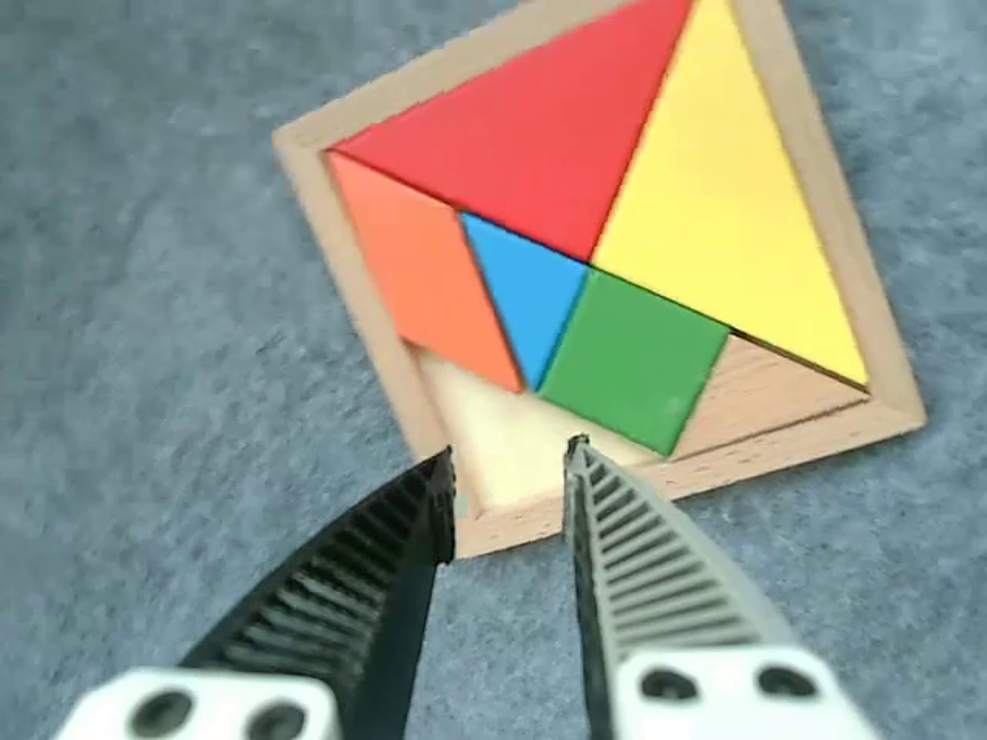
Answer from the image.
(1) the green square, width
Solution: Around 3.6 centimetres, I'd say.
(2) Distance between the red triangle at (532,125) and the orange parallelogram at (418,270) please
Solution: Roughly 4.4 centimetres.
(3) what's the real distance the green square at (636,359) to the square wooden tray at (363,316)
Solution: Best guess: 6.9 centimetres.
